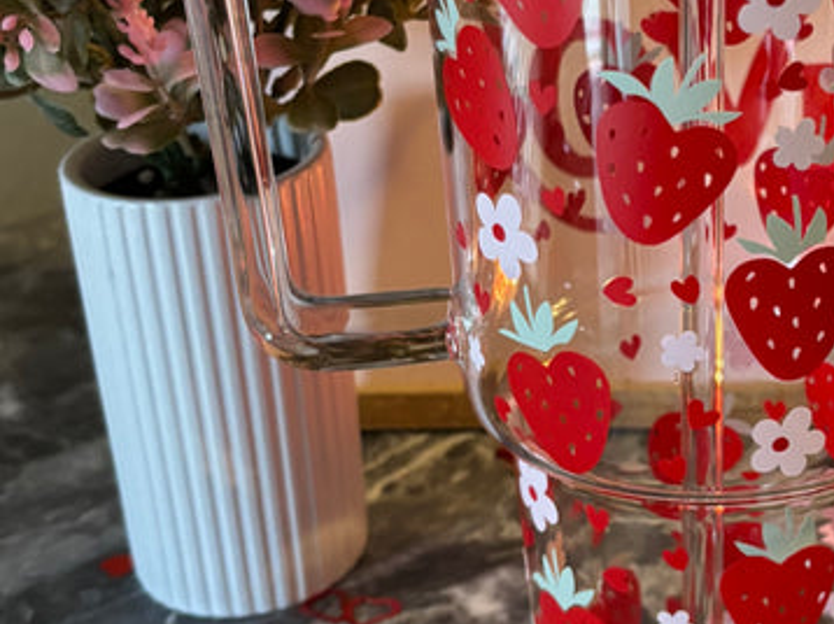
(1) At what distance from the camera does the ribbed white vase at [215, 396] appear?
Options: 166 centimeters | 94 centimeters | 53 centimeters | 294 centimeters
Solution: 53 centimeters
(2) Along its longest axis, how long is the ribbed white vase at [215, 396]?
Options: 16 centimeters | 10 centimeters
Solution: 10 centimeters
